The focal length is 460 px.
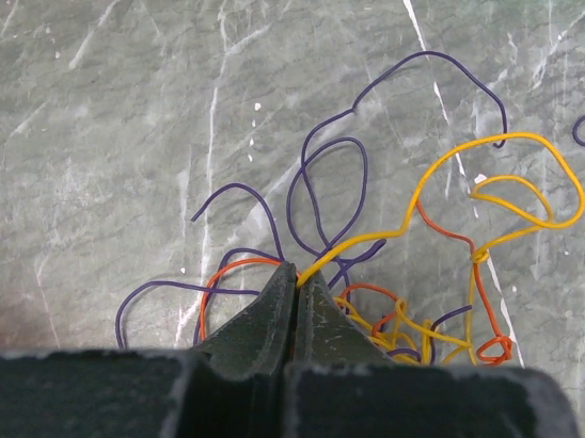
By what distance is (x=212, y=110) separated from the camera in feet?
0.824

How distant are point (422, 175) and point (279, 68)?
0.098m

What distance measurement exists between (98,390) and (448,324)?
0.222 meters

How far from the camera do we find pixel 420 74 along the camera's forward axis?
0.844ft

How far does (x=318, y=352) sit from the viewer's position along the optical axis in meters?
0.079

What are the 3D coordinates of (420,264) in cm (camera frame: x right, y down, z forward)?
(6.7, 2.4, 23.6)

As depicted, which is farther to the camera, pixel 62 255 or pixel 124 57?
pixel 124 57

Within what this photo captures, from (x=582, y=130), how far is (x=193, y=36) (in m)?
0.226

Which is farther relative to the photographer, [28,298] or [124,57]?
[124,57]

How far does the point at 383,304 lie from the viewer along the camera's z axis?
23.2 centimetres

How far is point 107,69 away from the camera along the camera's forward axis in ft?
0.835

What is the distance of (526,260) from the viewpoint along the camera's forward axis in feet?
0.778

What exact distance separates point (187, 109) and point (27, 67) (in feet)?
0.290

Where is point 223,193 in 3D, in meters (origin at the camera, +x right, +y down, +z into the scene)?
(-0.035, -0.013, 0.242)

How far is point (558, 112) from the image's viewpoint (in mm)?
254

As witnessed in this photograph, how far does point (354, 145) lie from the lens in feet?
0.815

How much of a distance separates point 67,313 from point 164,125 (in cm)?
10.6

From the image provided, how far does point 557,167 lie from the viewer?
0.248 metres

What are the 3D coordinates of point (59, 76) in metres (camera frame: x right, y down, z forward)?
(-0.124, -0.076, 0.253)

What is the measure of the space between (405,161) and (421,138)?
0.017 metres
